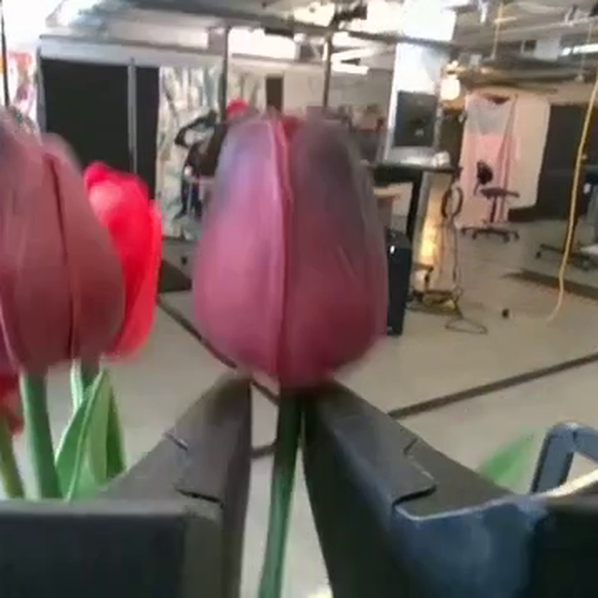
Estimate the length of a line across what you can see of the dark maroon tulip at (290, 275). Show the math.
Physical size ≈ 4.2 cm
Edges: (290, 120), (290, 386)
Size in the image = 386 − 120 = 266 px
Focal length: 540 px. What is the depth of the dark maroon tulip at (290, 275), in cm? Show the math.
Distance from the camera = focal length × physical size ÷ size in the image = 540 × 4.2 ÷ 266 = 8.5 cm
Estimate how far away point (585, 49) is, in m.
4.901
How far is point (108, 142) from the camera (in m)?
4.671
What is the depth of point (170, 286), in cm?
420.4
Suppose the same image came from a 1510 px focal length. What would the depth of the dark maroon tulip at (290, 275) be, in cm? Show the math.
Distance from the camera = focal length × physical size ÷ size in the image = 1510 × 4.2 ÷ 266 = 23.8 cm
